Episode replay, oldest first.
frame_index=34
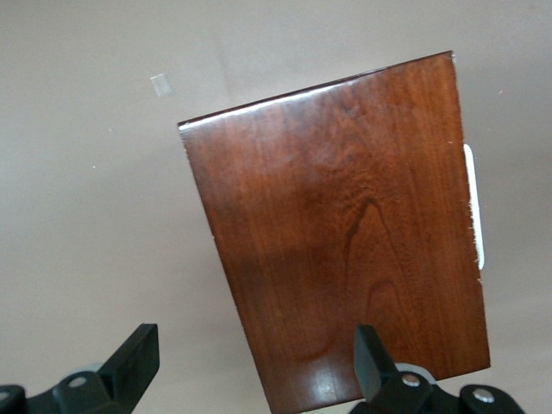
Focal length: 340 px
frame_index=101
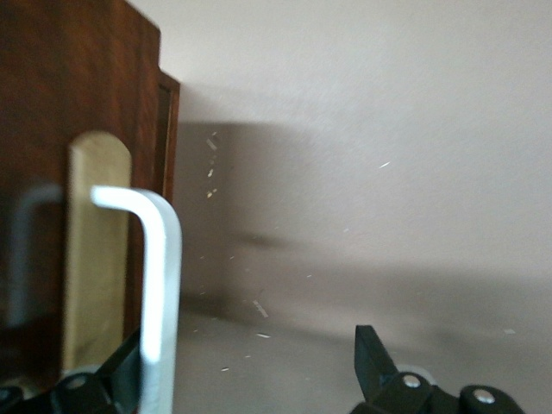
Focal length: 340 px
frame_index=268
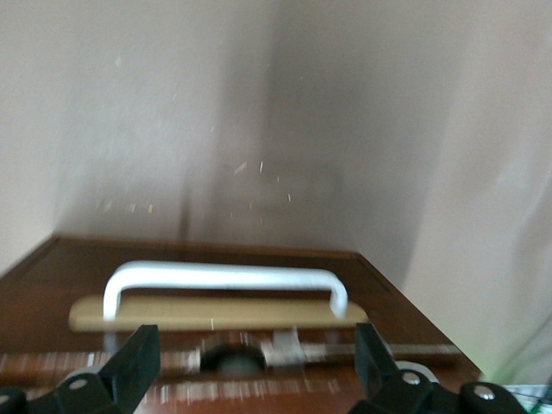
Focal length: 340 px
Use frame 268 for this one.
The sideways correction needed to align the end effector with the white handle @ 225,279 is 1 inch left.
